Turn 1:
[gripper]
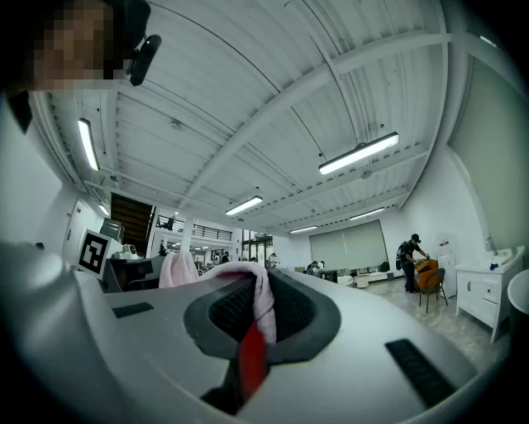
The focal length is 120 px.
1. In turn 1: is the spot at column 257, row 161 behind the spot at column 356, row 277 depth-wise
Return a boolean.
False
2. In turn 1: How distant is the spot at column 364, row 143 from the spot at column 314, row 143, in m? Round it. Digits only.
0.7
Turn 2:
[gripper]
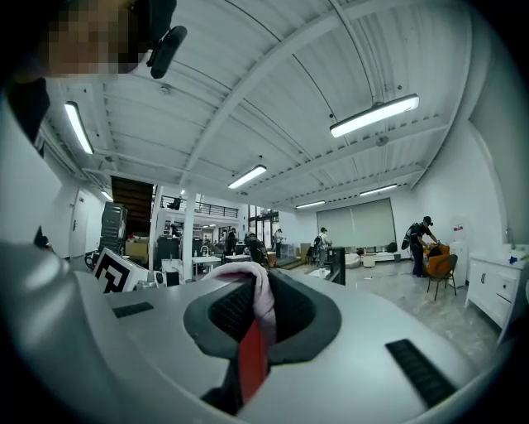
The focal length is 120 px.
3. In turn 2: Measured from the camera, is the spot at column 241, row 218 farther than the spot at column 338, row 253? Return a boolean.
True
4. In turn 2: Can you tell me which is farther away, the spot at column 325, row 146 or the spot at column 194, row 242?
spot at column 194, row 242
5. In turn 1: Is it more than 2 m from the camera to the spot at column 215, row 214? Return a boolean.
True
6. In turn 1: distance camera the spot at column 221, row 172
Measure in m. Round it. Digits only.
2.3
